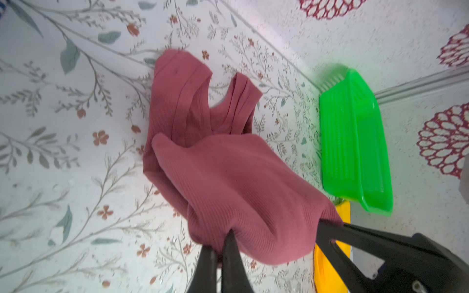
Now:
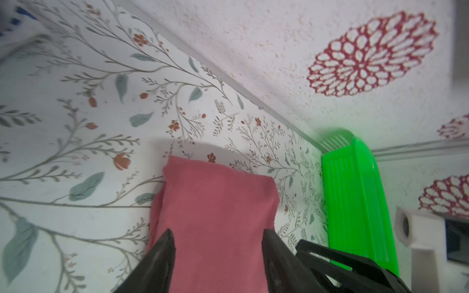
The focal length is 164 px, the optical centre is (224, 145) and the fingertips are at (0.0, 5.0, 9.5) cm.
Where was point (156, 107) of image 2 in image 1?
[159, 1]
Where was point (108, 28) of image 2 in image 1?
out of view
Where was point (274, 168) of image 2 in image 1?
[266, 85]
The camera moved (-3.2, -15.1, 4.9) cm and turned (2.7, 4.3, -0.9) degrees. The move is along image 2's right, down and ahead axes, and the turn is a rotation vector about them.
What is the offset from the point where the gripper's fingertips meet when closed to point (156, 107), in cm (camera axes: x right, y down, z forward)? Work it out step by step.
In image 1: (159, 1)
Lens distortion: small, but non-square pixels can throw off triangulation
Estimated depth ~ 19.9 cm
Right of the camera ~ -8.1 cm
Down from the camera ~ -4.3 cm
Offset = (right, down, depth) - fingertips = (-8.1, -4.3, 19.9) - (0.0, 5.0, 9.5) = (-8.1, -9.3, 10.4) cm
Would closing now pinch that exact spot? no
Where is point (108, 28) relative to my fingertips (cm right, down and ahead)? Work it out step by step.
In image 1: out of view, so can't triangulate
Estimated depth ~ 18.2 cm
Right of the camera ~ -12.8 cm
Down from the camera ~ -12.2 cm
Offset = (right, down, depth) - fingertips = (-12.8, -12.2, 18.2) - (0.0, 5.0, 9.5) = (-12.8, -17.2, 8.7) cm
Would closing now pinch that exact spot? no
